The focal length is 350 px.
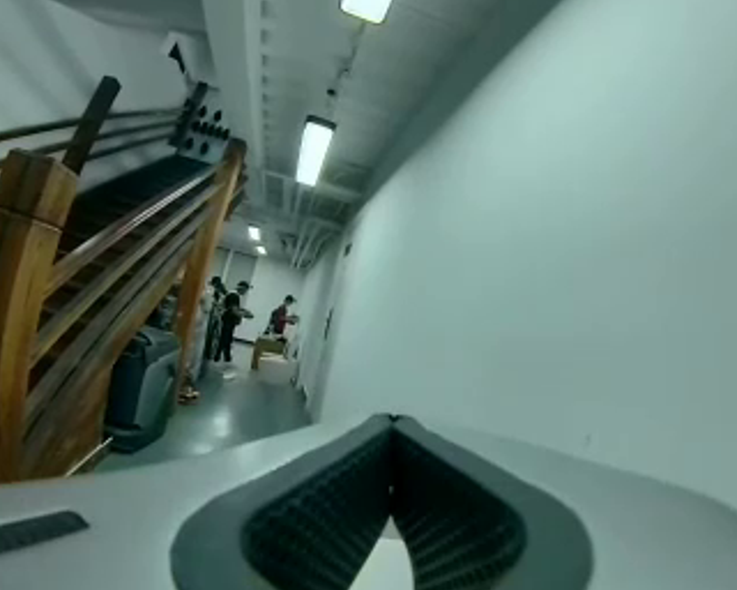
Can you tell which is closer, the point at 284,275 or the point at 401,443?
the point at 401,443

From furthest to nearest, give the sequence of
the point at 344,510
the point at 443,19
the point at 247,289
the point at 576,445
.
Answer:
the point at 247,289
the point at 443,19
the point at 576,445
the point at 344,510

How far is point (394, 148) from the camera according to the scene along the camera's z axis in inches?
98.10

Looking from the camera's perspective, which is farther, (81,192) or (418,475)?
(81,192)

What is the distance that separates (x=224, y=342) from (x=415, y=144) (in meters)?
2.923

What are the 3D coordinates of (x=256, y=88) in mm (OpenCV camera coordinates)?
(-791, -1393, 2072)

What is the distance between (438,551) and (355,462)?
0.110ft

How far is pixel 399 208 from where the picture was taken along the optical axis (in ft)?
6.623

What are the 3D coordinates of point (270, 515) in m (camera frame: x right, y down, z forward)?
(-0.021, 0.047, 0.068)

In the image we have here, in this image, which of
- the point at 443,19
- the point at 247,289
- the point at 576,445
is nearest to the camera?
the point at 576,445

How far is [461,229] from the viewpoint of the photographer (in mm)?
1178

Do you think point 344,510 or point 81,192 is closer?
point 344,510

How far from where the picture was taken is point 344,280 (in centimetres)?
326.5

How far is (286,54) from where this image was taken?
1.800m

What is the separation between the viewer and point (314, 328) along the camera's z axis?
3866 mm

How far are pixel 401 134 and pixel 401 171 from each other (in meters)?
0.450

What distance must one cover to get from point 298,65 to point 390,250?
1327 millimetres

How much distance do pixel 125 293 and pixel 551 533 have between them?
2.061 metres

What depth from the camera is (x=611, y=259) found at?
0.546m

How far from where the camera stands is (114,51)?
2.247 metres

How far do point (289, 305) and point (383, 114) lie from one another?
2.501m

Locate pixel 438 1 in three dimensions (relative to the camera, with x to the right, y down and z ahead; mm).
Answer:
(305, -1327, 1217)

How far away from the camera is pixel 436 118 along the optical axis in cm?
171.6
